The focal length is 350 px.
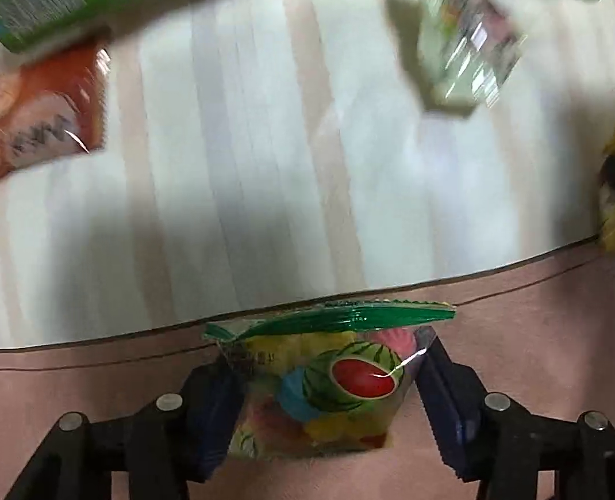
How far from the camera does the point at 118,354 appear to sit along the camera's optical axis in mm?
144

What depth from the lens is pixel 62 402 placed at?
0.466 feet

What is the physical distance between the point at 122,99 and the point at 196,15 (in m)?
0.05

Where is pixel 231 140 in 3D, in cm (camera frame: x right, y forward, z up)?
(-3.2, 14.2, 4.5)

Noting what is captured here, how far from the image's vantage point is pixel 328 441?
0.10 metres

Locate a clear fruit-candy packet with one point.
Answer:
(329, 385)

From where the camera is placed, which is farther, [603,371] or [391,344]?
[603,371]

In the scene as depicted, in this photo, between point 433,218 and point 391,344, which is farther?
point 433,218

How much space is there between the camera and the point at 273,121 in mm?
142

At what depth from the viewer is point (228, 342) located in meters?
0.10

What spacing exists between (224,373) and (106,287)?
84 mm

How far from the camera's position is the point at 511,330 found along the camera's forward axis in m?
0.15

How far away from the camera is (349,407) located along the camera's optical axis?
0.316ft

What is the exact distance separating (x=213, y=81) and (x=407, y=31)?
0.306 feet

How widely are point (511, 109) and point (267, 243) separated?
0.436 ft

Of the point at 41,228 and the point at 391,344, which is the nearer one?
the point at 391,344

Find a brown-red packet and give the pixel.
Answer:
[35, 115]

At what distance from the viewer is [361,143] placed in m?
0.14

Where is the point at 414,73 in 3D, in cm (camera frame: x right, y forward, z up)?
(4.8, 14.1, 8.0)
